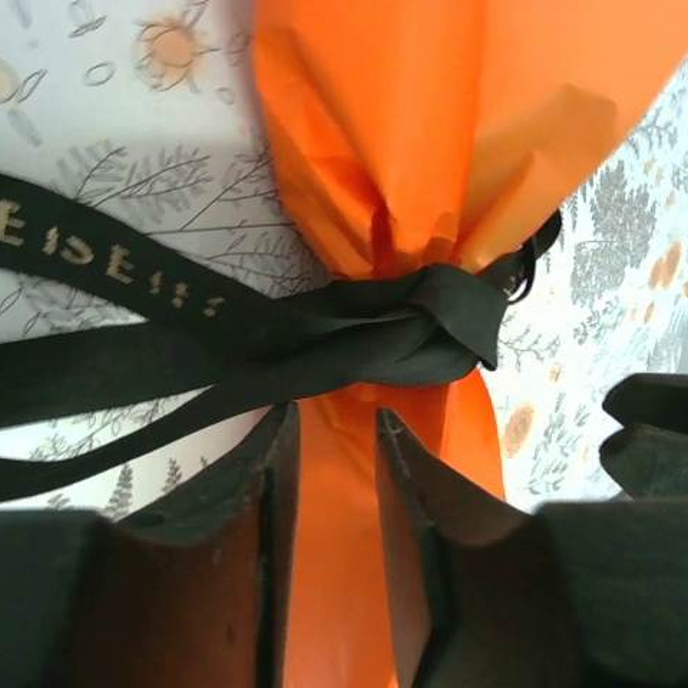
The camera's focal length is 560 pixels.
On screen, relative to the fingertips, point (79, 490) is lower.
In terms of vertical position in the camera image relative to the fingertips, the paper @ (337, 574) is further down.
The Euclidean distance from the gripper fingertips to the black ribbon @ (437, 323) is 4 cm.
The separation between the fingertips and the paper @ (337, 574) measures 6 cm.
